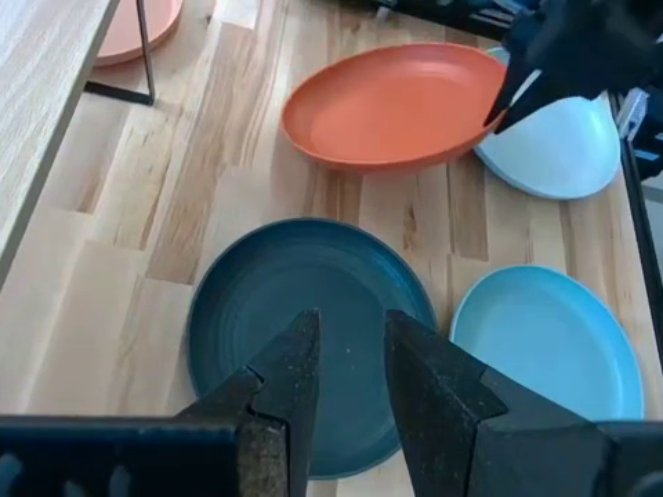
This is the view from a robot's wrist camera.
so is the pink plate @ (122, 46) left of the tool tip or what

yes

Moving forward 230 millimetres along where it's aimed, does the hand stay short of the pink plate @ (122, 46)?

yes

